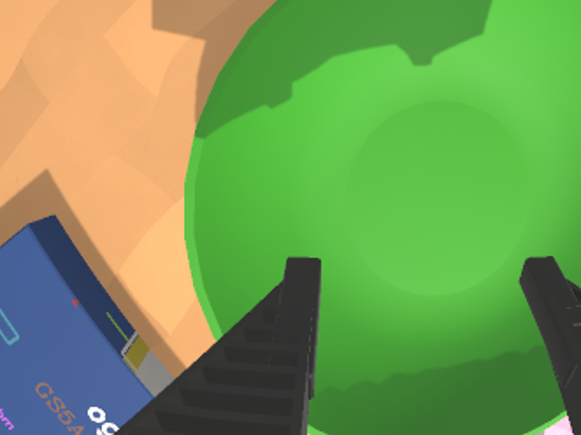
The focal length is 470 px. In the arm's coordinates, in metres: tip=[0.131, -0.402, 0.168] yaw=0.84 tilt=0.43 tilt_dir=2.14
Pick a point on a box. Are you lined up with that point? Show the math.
Box: at (32, 379)
Going straight down, the gripper lands at: (364, 216)
Error right in the picture ≈ -0.131 m
Error up in the picture ≈ -0.066 m
Picture right, in the arm's axes = (cos(yaw), sin(yaw)) = (cos(0.84), sin(0.84)) = (0.667, 0.745)
Picture up, in the arm's axes = (-sin(yaw), cos(yaw)) = (-0.745, 0.667)
Move = error right × picture right + error up × picture up = -0.131 × (0.667, 0.745) + (-0.066) × (-0.745, 0.667) = (-0.038, -0.142) m
New position = tip + move = (0.131, -0.402) + (-0.038, -0.142) = (0.093, -0.544) m
Length of the move = √((-0.038)² + (-0.142)²) = 0.147 m
Lined up (within 0.02 m)? 0.147 ≥ 0.02, so no
